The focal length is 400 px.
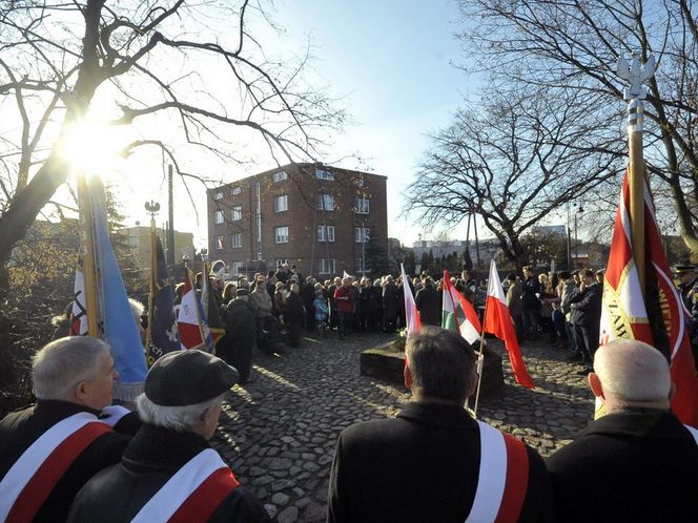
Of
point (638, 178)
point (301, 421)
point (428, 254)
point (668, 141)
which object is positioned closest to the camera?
point (638, 178)

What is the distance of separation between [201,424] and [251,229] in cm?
3840

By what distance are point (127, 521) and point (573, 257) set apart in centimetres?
5372

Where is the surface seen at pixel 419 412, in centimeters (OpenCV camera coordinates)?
(28, 60, 159)

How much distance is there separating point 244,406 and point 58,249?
6.28m

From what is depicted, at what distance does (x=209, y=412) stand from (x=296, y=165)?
7293 mm

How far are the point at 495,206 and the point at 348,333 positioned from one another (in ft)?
38.2

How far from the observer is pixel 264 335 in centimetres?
1014

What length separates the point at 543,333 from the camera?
37.3 ft

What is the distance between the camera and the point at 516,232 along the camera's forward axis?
20090 millimetres

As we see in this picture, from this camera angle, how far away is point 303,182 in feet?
30.7

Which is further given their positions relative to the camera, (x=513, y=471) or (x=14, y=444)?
(x=14, y=444)

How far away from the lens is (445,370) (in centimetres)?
163

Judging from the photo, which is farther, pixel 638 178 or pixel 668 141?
pixel 668 141

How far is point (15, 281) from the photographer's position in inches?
277

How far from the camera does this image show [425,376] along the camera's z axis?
165 centimetres

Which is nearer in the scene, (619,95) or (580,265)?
(619,95)

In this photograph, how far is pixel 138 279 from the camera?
1331 centimetres

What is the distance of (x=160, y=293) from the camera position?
512cm

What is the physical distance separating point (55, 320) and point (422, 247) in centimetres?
6051

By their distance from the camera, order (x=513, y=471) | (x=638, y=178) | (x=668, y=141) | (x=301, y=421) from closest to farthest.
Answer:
1. (x=513, y=471)
2. (x=638, y=178)
3. (x=301, y=421)
4. (x=668, y=141)

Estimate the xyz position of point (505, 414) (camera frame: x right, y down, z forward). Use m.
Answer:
(2.16, 2.12, 5.57)

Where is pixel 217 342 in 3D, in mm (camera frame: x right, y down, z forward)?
(-2366, 1463, 7261)
